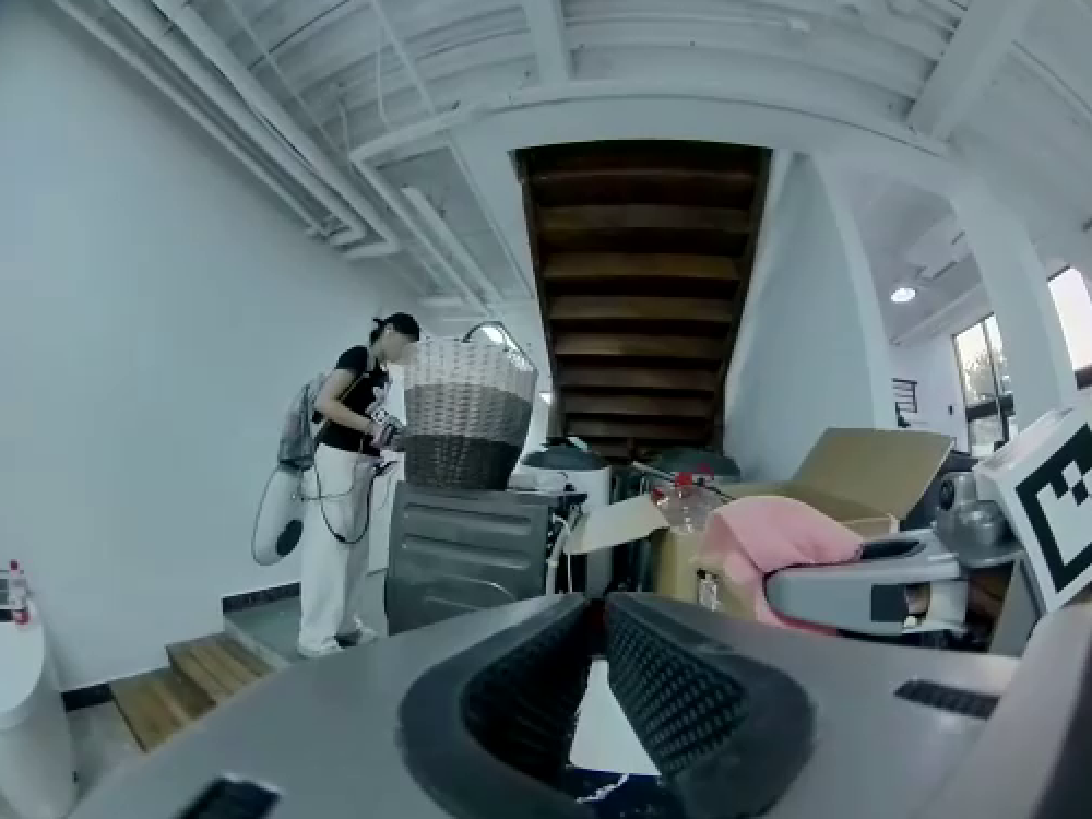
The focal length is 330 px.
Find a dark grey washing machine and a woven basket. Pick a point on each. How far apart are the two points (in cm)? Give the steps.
Dark grey washing machine: at (468, 551), depth ≈ 86.2 cm
Woven basket: at (468, 392), depth ≈ 84.2 cm
Gap in the image plane ≈ 44.3 cm
Depth gap = 86.2 − 84.2 = 2.0 cm
Total distance = √(gap in the image plane² + depth gap²) = √(44.3² + 2.0²) = 44.3 cm
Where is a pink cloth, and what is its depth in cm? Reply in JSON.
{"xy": [758, 536], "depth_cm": 17.4}
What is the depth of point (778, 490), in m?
1.14
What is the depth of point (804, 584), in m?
0.15
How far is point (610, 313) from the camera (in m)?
1.98
